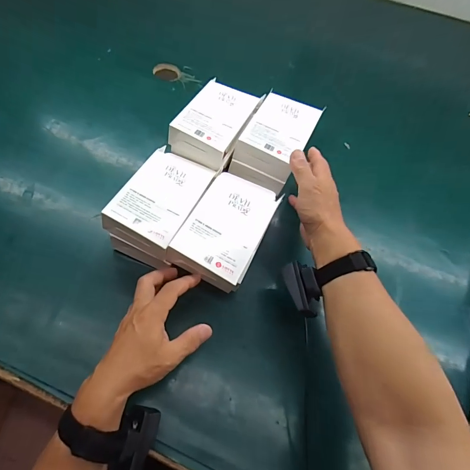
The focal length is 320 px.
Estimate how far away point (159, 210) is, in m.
0.429
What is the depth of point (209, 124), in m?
0.512
